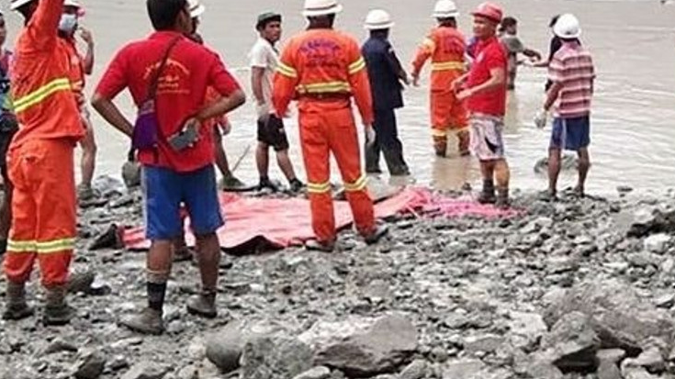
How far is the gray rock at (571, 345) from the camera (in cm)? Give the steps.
Endpoints: (540, 344), (601, 344)
Actual size ≈ 24.8 cm
Size in pixels = 601 − 540 = 61 px
Focal length ≈ 1340 px
Distance from the camera = focal length × actual size ÷ size in pixels = 1340 × 24.8 ÷ 61 = 544.8 cm
